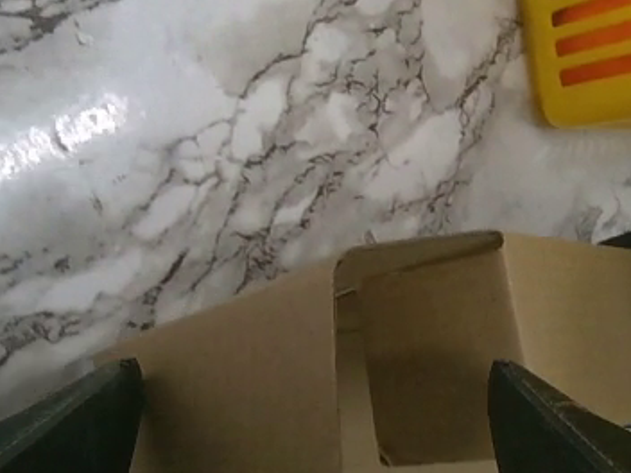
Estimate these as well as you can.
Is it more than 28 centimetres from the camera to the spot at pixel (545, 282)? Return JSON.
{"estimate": false}
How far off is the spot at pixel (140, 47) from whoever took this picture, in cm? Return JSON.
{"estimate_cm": 20.3}
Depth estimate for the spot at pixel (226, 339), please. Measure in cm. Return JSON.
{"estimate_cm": 13.9}
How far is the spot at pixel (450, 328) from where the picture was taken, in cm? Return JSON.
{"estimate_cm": 16.1}
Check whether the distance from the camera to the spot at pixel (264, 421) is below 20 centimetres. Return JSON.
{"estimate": true}
